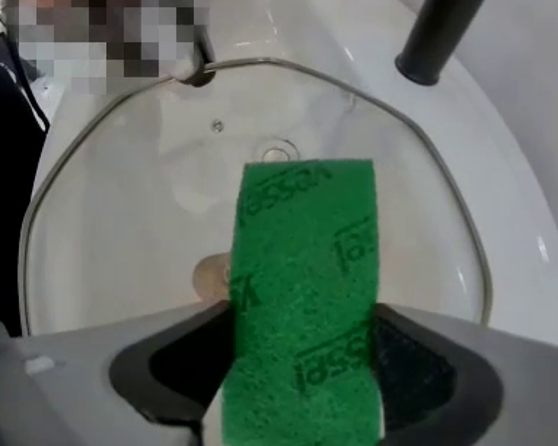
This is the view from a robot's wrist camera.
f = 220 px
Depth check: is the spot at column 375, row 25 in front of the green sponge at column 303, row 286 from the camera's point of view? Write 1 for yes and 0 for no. 0
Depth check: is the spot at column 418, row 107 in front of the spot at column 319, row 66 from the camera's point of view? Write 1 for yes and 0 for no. 1
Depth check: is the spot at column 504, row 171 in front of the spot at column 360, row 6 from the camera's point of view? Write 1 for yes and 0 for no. 1
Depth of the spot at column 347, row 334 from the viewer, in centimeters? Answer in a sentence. Its depth is about 10 cm.
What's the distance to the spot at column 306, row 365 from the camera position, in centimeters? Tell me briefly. Depth: 10 cm.
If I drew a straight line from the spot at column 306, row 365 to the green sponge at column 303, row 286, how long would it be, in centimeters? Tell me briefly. About 4 cm.
